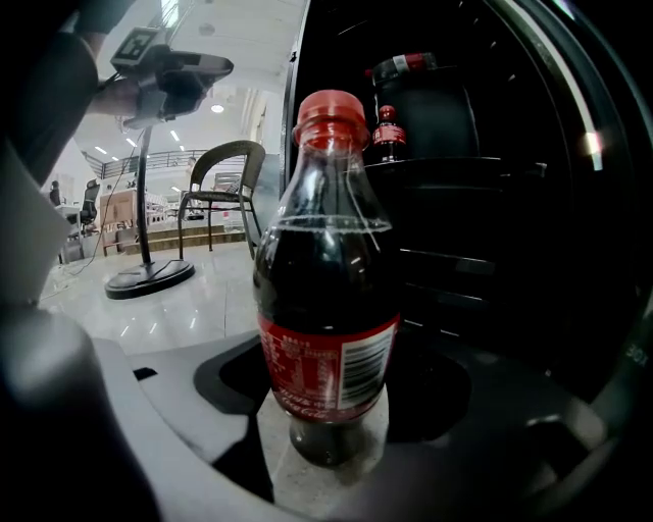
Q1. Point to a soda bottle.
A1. (323, 254)

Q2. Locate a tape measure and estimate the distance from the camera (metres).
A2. No tape measure in this image

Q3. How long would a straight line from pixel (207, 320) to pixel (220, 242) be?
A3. About 1.593 meters

